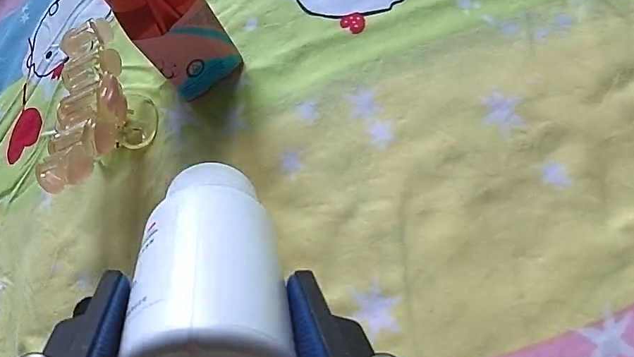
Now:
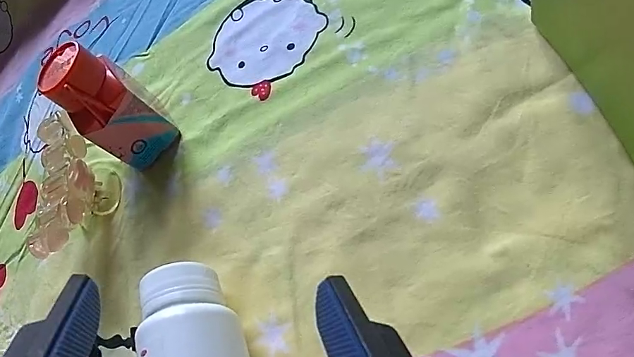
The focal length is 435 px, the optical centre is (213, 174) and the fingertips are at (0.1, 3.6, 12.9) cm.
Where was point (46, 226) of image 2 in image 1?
[66, 152]
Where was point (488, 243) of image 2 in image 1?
[614, 217]
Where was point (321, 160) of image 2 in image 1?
[436, 106]
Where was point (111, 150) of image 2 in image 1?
[162, 67]
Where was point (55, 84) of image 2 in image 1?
out of view
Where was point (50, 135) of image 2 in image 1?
[76, 47]
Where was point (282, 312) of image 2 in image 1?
[390, 282]
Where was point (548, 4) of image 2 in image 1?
out of view
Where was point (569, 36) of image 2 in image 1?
out of view
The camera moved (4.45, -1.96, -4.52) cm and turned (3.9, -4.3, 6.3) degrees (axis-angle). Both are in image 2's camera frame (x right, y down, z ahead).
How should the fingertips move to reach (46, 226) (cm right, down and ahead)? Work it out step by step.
Match in image 1: (66, 152)
Lens distortion: too large to triangulate
Estimated depth ≈ 23.6 cm
Right of the camera ≈ -9.6 cm
Down from the camera ≈ 3.0 cm
Offset = (right, down, depth) - fingertips = (-9.6, 3.0, 23.6) - (0.1, 3.6, 12.9) = (-9.7, -0.6, 10.7) cm
Between the fingers? no
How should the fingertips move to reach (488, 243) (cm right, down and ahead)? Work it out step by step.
Match in image 1: (614, 217)
Lens distortion: too large to triangulate
Estimated depth ≈ 13.1 cm
Right of the camera ≈ 9.8 cm
Down from the camera ≈ 2.5 cm
Offset = (right, down, depth) - fingertips = (9.8, 2.5, 13.1) - (0.1, 3.6, 12.9) = (9.7, -1.1, 0.2) cm
Between the fingers? no
